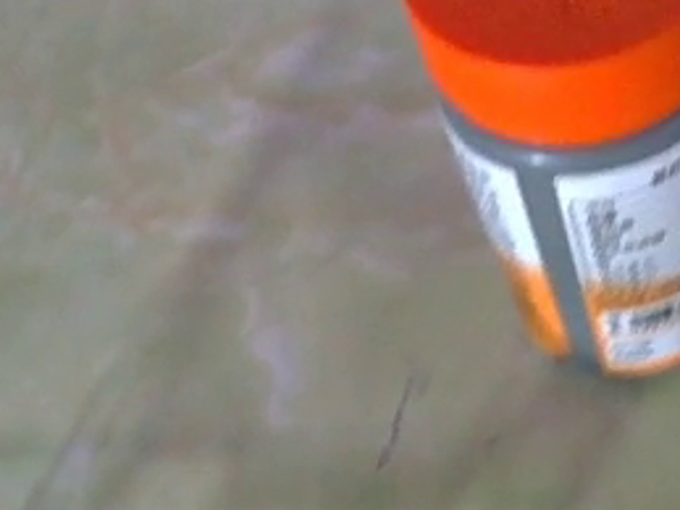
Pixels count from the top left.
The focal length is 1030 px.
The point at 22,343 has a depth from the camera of 29.3cm.
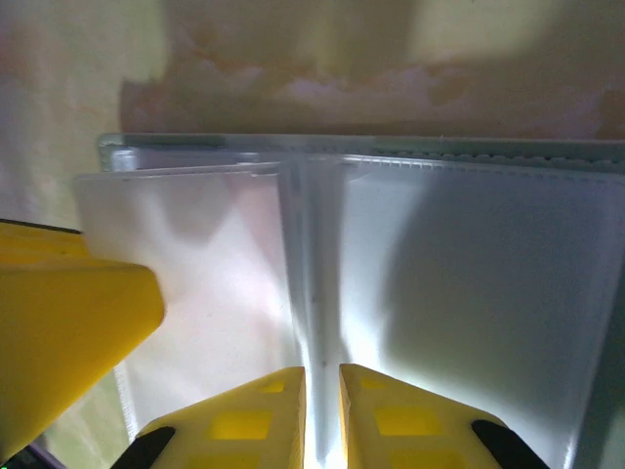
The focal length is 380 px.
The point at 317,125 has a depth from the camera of 9.1cm.
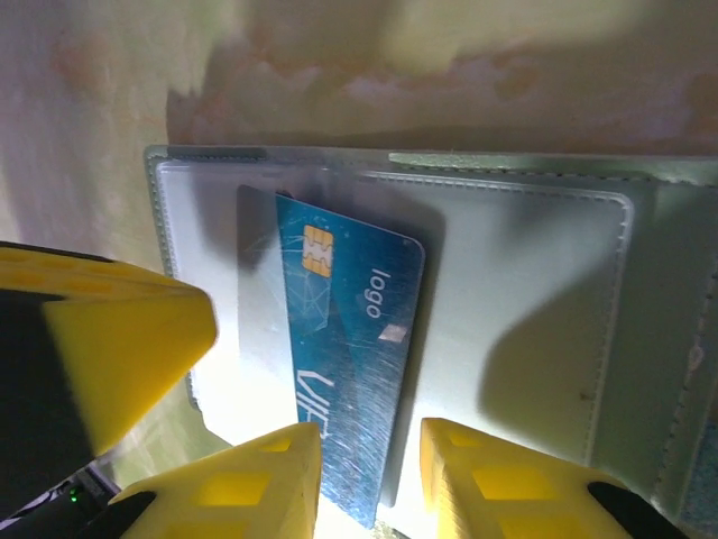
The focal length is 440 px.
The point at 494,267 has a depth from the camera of 7.8cm.
